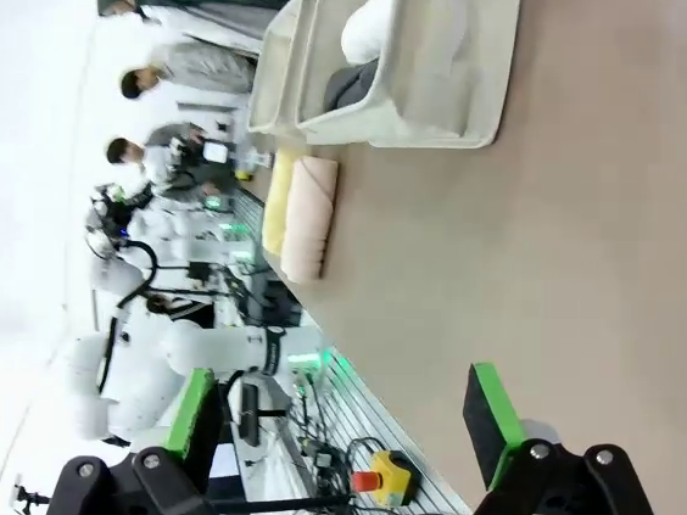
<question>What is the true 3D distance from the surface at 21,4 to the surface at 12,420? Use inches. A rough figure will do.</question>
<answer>Around 173 in, point to point.</answer>
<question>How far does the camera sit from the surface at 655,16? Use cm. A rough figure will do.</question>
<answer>It's 22 cm away.</answer>
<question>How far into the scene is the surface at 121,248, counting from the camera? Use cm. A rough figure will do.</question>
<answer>110 cm or so.</answer>
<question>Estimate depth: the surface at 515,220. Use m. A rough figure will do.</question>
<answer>Approximately 0.35 m.</answer>
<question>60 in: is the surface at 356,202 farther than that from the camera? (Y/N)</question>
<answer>N</answer>
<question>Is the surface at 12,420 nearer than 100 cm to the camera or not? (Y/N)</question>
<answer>N</answer>
